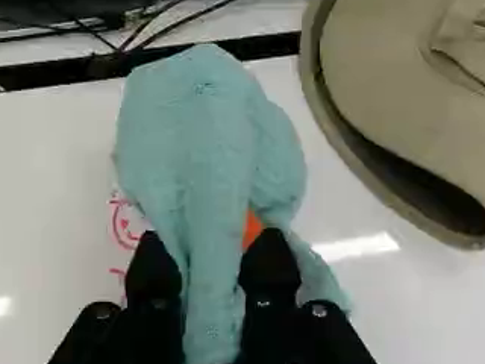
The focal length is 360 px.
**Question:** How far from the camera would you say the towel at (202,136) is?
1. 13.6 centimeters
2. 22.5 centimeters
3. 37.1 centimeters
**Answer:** 1

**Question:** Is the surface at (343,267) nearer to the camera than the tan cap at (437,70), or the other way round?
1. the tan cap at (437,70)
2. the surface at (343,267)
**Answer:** 2

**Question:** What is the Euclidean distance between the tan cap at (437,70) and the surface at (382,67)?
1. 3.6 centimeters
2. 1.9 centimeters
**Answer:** 1

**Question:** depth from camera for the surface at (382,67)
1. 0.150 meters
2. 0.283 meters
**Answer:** 2

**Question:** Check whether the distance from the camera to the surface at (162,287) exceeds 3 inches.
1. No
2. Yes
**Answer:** 2

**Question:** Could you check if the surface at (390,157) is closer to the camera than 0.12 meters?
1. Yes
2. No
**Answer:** 2

